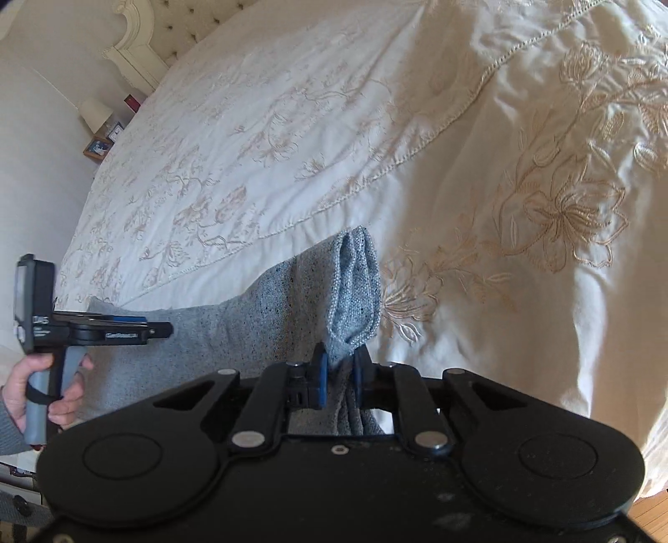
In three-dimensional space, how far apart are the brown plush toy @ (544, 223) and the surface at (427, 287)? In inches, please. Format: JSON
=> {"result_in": null}
What's the camera depth reading for the big bed @ (292, 138)? In inches, please. Format: JSON
=> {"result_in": 16.2}
What is the depth value of the small table? In inches, please. Format: JSON
=> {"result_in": 60.1}
What's the depth of the white headboard in this frame? In inches, please. Format: JSON
=> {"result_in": 47.9}
